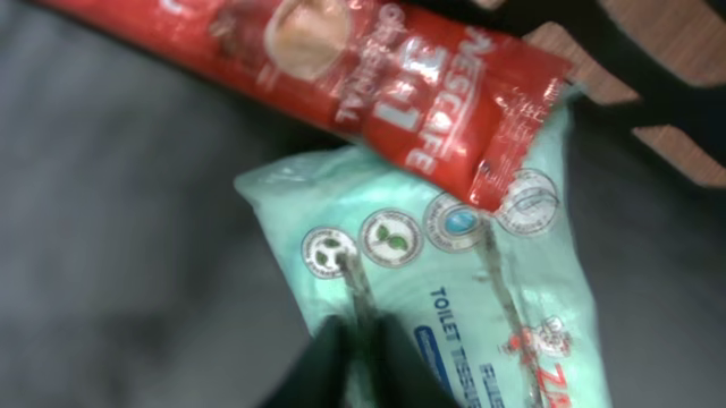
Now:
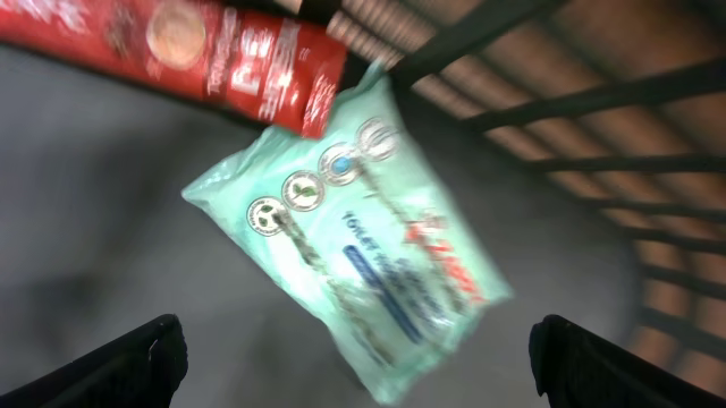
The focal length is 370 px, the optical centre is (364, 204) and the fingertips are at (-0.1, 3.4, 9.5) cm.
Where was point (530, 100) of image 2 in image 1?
out of view
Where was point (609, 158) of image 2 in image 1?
out of view
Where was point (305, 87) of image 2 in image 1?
[486, 133]
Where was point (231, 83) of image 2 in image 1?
[376, 110]
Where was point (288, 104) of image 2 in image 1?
[455, 154]
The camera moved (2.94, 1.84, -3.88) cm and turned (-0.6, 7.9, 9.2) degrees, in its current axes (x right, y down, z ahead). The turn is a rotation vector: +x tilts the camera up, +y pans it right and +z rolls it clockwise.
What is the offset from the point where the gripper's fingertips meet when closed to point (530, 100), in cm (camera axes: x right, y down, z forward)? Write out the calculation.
Match in image 1: out of view, so can't triangulate
Depth by eye ≈ 10.7 cm
Right of the camera = (x − centre x) × depth ÷ focal length = (530 − 364) × 10.7 ÷ 370 = 4.8 cm
Down from the camera = (y − centre y) × depth ÷ focal length = (100 − 204) × 10.7 ÷ 370 = -3.0 cm
Offset = (right, down, depth) − fingertips = (4.8, -3.0, 10.7) − (-0.1, 3.4, 9.5) = (4.9, -6.4, 1.2) cm
Between the fingers? no
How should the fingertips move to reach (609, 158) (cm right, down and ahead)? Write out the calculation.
Match in image 1: out of view, so can't triangulate
Depth by eye ≈ 11.9 cm
Right of the camera = (x − centre x) × depth ÷ focal length = (609 − 364) × 11.9 ÷ 370 = 7.9 cm
Down from the camera = (y − centre y) × depth ÷ focal length = (158 − 204) × 11.9 ÷ 370 = -1.5 cm
Offset = (right, down, depth) − fingertips = (7.9, -1.5, 11.9) − (-0.1, 3.4, 9.5) = (8.0, -4.9, 2.4) cm
Between the fingers? no
